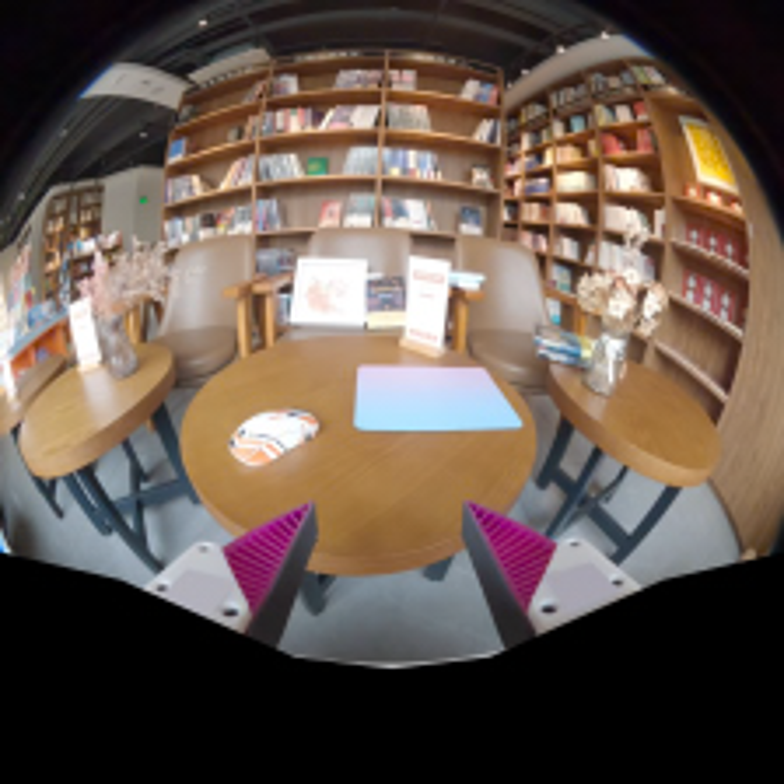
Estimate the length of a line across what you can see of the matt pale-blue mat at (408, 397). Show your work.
Real size ~ 26.2 cm
Endpoints: (355, 397), (502, 397)
Apparent size = 502 - 355 = 147 px
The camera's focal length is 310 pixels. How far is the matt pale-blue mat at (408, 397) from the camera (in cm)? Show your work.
Distance from the camera = focal length * real size / apparent size = 310 * 26.2 / 147 = 55.3 cm
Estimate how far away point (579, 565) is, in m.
0.08
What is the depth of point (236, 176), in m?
1.54
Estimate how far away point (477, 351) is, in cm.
100.6
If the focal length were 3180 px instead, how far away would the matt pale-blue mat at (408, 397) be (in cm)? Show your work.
Distance from the camera = focal length * real size / apparent size = 3180 * 26.2 / 147 = 566.8 cm
